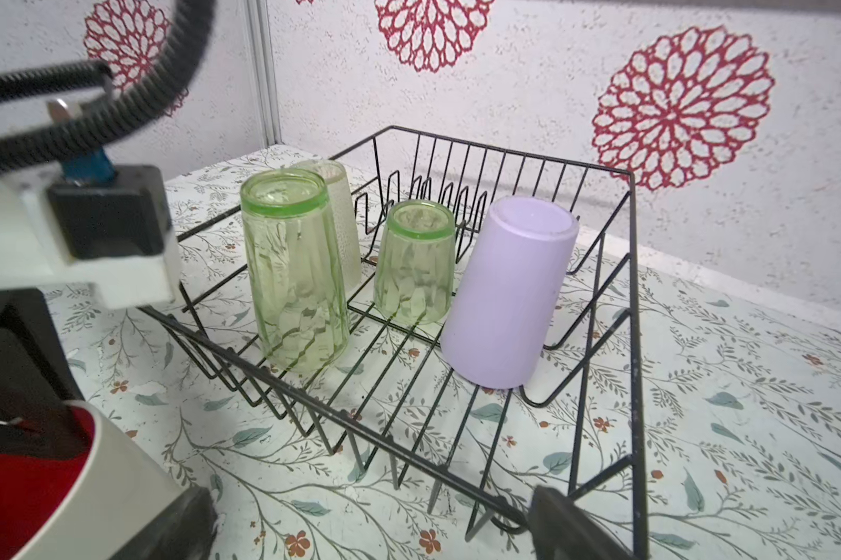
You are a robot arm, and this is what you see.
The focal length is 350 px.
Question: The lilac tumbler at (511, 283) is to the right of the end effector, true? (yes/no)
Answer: yes

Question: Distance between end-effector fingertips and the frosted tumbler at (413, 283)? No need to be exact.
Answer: Roughly 10 in.

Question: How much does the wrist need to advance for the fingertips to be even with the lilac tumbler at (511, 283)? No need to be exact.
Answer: That'd be 6 in.

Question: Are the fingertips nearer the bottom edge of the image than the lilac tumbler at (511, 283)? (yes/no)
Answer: Yes.

